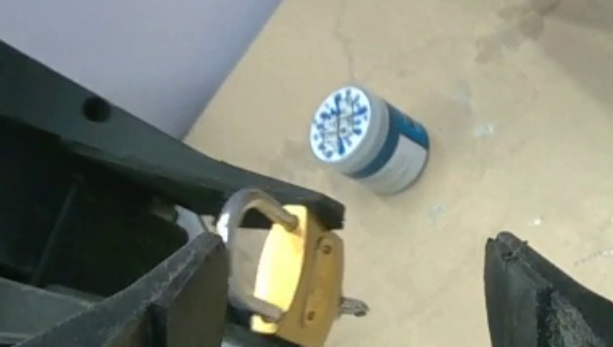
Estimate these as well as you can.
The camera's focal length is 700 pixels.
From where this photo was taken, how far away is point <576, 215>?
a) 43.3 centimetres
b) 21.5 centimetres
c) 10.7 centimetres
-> a
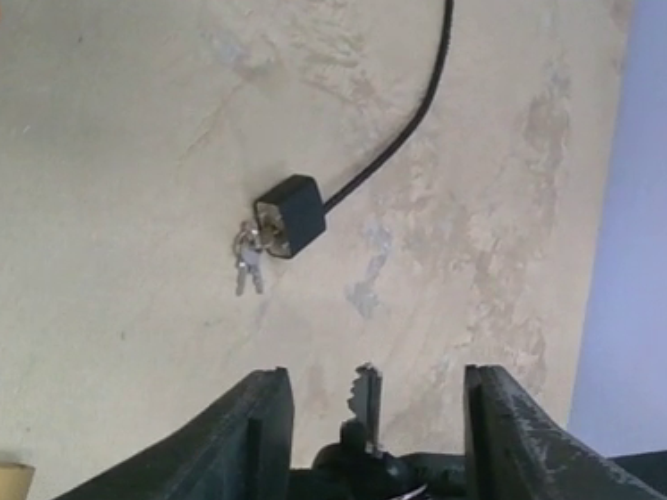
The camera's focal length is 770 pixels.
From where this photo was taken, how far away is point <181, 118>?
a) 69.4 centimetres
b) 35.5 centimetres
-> b
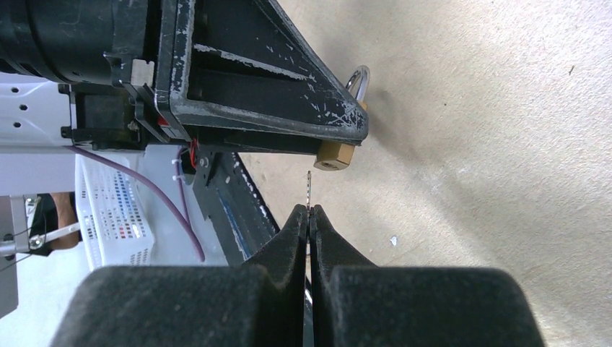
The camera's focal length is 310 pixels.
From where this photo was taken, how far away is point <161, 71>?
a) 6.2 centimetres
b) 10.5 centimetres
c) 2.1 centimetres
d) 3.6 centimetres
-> b
